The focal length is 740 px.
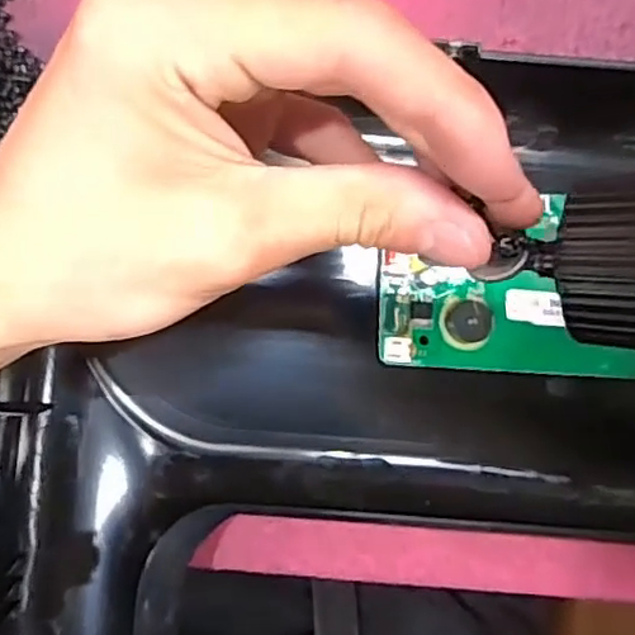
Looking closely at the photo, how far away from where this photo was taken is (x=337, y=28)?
0.126 meters

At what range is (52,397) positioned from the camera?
228mm

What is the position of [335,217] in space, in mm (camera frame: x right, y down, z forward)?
(3, -22, 154)

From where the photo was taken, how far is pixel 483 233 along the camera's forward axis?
15.6cm

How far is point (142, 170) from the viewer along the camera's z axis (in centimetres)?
13.7

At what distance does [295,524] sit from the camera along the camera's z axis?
10.07 inches

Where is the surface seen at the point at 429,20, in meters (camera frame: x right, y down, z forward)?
(0.040, -0.110, 0.267)

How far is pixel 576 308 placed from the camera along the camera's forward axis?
149 mm

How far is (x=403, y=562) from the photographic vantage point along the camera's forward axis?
0.845 ft

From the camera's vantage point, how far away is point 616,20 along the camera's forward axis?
28.0 centimetres

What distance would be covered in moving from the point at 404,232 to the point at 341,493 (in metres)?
0.121

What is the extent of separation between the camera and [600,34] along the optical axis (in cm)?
27.8

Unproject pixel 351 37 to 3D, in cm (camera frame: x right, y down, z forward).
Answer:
(0.6, -5.0, 12.7)

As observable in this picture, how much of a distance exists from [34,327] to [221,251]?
0.152ft
